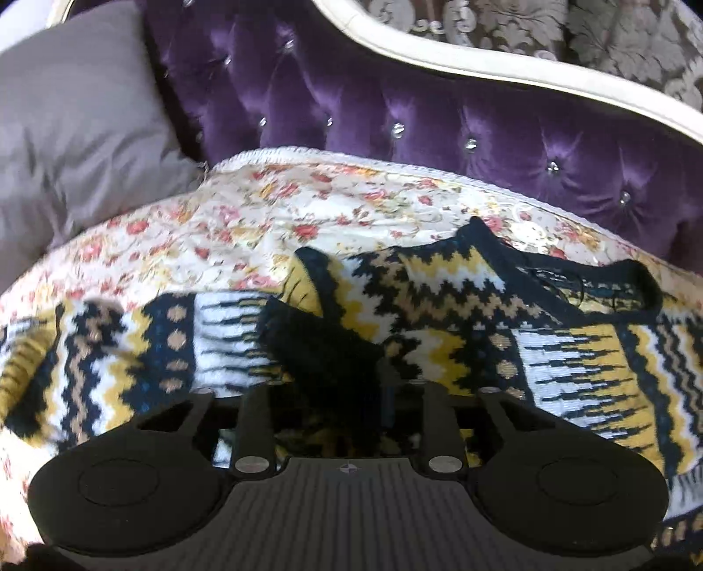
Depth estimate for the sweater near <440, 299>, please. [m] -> Around 0.198 m.
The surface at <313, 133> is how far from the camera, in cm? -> Around 38.8 cm.
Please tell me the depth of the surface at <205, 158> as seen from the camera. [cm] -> Around 42.8 cm.
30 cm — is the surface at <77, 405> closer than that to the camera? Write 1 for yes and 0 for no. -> 1
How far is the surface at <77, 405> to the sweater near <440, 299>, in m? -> Around 0.229 m.
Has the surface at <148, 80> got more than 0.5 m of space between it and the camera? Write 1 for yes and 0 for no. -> 0
